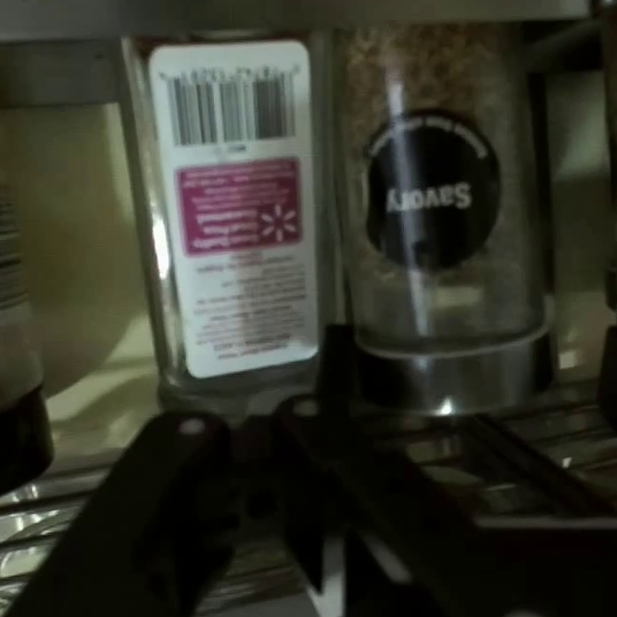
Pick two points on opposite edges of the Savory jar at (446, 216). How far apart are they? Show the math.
Real span ≈ 4.1 cm
Endpoints: (342, 226), (539, 208)
Span in pixels = √((539 - 342)² + (226 - 208)²) = 198 px
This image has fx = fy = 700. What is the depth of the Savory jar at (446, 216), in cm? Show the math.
Depth = focal length × real span / span in pixels = 700 × 4.1 / 198 = 14.5 cm
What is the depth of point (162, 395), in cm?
15.7
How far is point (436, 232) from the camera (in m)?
0.14
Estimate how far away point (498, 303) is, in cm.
14.3
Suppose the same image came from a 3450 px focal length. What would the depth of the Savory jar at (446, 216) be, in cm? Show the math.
Depth = focal length × real span / span in pixels = 3450 × 4.1 / 198 = 71.4 cm
